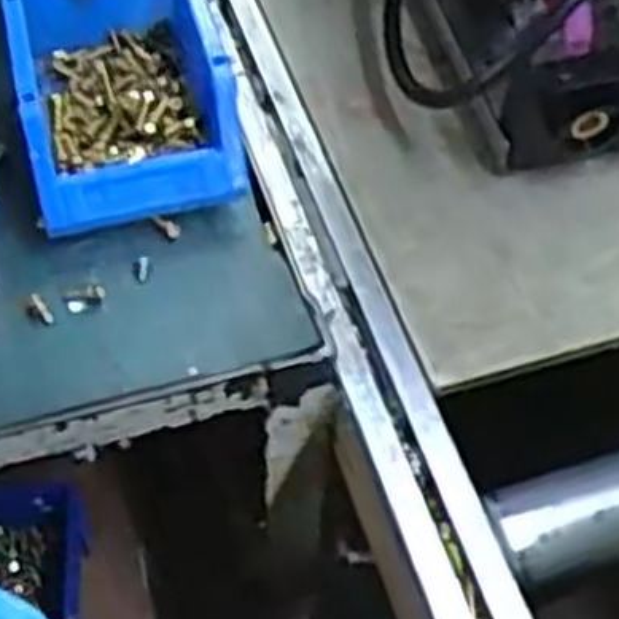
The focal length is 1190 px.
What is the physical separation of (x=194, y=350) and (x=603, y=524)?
212 millimetres

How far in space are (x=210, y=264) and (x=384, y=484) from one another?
0.466 ft

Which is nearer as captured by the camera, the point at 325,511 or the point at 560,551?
the point at 560,551

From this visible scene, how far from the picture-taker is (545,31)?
0.594 m

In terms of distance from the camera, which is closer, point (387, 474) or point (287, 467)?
point (387, 474)

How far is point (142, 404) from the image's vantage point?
0.574 m

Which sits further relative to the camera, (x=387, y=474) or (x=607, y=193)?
(x=607, y=193)

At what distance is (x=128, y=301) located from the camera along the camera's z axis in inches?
23.90

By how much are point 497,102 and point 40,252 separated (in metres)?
0.254

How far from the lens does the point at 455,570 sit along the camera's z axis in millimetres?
561

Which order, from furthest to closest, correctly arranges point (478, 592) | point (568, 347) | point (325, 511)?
point (325, 511)
point (568, 347)
point (478, 592)

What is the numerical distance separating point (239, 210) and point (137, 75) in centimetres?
10.3

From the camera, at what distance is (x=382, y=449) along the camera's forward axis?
1.943 ft

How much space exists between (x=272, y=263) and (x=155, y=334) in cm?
7.6

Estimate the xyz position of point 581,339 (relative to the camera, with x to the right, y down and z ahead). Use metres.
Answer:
(0.138, 0.015, 0.625)

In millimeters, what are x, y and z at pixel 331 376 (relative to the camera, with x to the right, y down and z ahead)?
(11, 33, 600)

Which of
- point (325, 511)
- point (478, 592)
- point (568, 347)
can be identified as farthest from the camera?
point (325, 511)

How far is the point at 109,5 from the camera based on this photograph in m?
0.670

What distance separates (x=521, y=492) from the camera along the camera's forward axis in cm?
60.0

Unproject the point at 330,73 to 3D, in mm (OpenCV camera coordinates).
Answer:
(13, -140, 705)

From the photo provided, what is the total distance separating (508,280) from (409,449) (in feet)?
0.357

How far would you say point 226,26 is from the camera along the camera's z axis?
29.39 inches

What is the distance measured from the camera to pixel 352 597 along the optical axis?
879 mm
